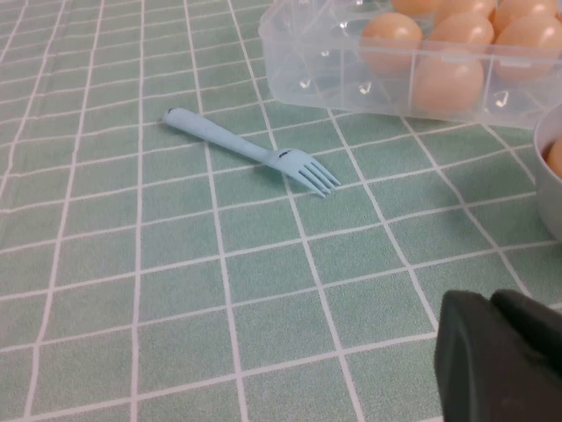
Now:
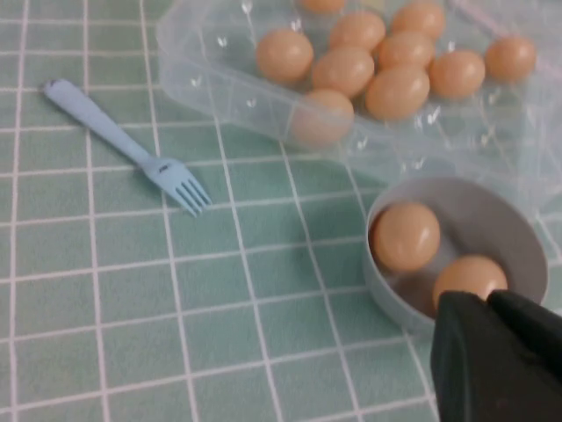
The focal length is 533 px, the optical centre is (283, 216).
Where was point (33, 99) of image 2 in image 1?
[153, 130]
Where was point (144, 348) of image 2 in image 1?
[283, 326]
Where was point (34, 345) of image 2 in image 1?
[160, 333]
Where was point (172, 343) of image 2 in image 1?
[316, 318]
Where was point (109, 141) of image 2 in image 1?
[227, 146]
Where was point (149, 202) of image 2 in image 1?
[273, 192]
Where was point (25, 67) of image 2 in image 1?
[147, 108]
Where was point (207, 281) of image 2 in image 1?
[347, 253]
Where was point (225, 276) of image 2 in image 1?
[367, 246]
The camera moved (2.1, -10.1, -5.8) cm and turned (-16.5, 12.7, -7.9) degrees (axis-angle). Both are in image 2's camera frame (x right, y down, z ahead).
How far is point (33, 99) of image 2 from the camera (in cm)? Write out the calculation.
In image 1: (153, 130)
Lens distortion: small
Corrected for the turn = (153, 130) rotated by (16.5, -12.7, 7.9) degrees = (24, -87)
Parallax in y = -87 - 99 = -186 px
Pixels from centre = -87 - 216 = -303 px
Depth = (focal length * move down - pixels from centre * move ahead) / parallax = (533 * (-10.1) - (-303) * (-5.8)) / (-186) = (-5383.3 - 1757.4) / (-186) = -7140.7 / (-186) = 38.4 cm
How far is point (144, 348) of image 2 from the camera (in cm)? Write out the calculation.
In image 1: (283, 326)
Lens distortion: small
Corrected for the turn = (283, 326) rotated by (16.5, -12.7, 7.9) degrees = (159, 162)
Parallax in y = 162 - 348 = -186 px
Pixels from centre = 162 - 216 = -54 px
Depth = (focal length * move down - pixels from centre * move ahead) / parallax = (533 * (-10.1) - (-54) * (-5.8)) / (-186) = (-5383.3 - 313.2) / (-186) = -5696.5 / (-186) = 30.6 cm
